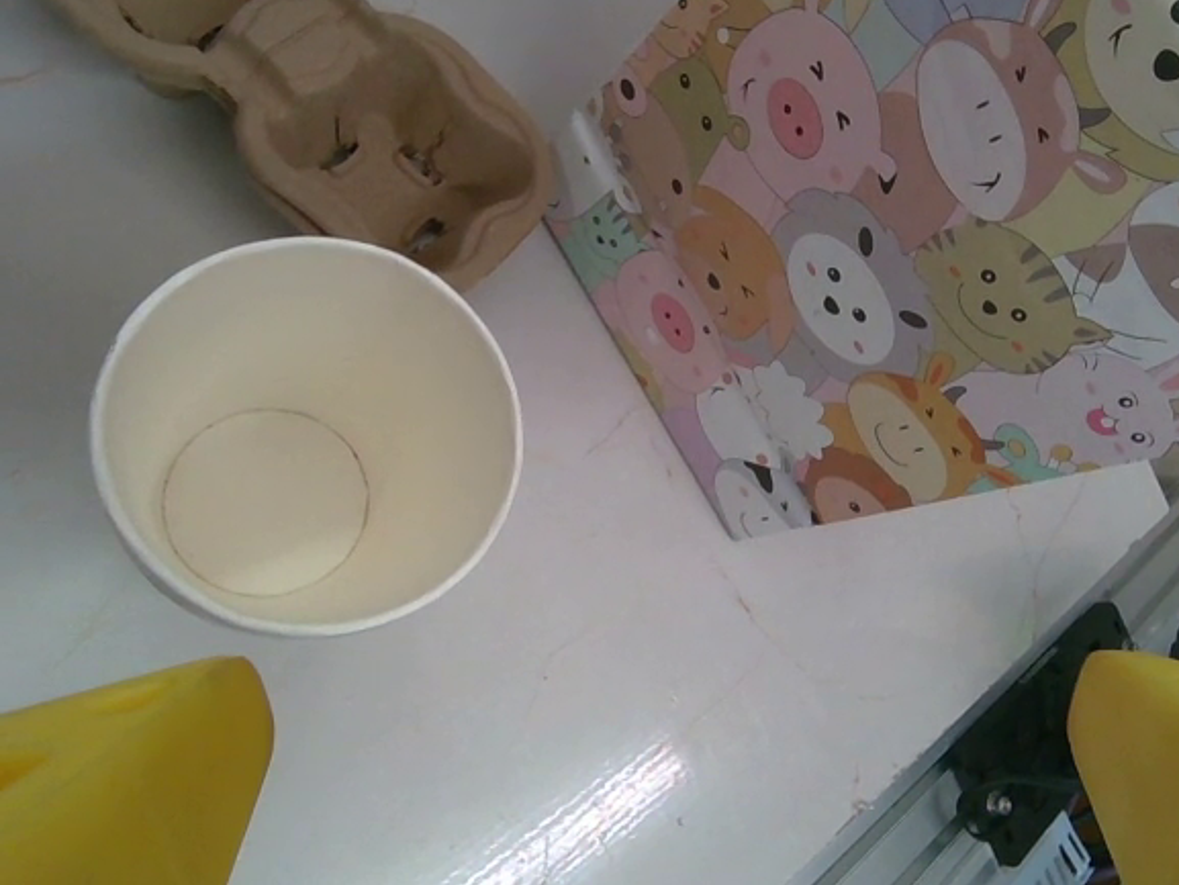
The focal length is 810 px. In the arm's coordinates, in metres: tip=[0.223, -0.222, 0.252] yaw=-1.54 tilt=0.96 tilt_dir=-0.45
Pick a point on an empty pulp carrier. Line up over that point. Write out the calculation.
Empty pulp carrier: pixel (307, 92)
Spot straight below the gripper: (299, 704)
Offset right in the image ≈ -0.036 m
Offset up in the image ≈ 0.206 m
Image right, in the arm's axes = (cos(yaw), sin(yaw)) = (cos(-1.54), sin(-1.54)) = (0.031, -1.000)
Image up, in the arm's axes = (-sin(yaw), cos(yaw)) = (1.000, 0.031)
Move = offset right * image right + offset up * image up = -0.036 * (0.031, -1.000) + 0.206 * (1.000, 0.031) = (0.205, 0.042) m
Goal = tip + move = (0.223, -0.222) + (0.205, 0.042) = (0.428, -0.180) m
Length of the move = sqrt(0.205^2 + 0.042^2) = 0.209 m
Lined up before the move (within 0.02 m)? 0.209 >= 0.02, so no
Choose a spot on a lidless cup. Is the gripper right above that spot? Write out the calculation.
Lidless cup: pixel (307, 440)
Spot straight below the gripper: (299, 704)
Offset right in the image ≈ -0.015 m
Offset up in the image ≈ 0.083 m
Image right, in the arm's axes = (cos(yaw), sin(yaw)) = (cos(-1.54), sin(-1.54)) = (0.031, -1.000)
Image up, in the arm's axes = (-sin(yaw), cos(yaw)) = (1.000, 0.031)
Move = offset right * image right + offset up * image up = -0.015 * (0.031, -1.000) + 0.083 * (1.000, 0.031) = (0.083, 0.018) m
Goal = tip + move = (0.223, -0.222) + (0.083, 0.018) = (0.306, -0.204) m
Length of the move = sqrt(0.083^2 + 0.018^2) = 0.085 m
Lined up (within 0.02 m)? 0.085 >= 0.02, so no
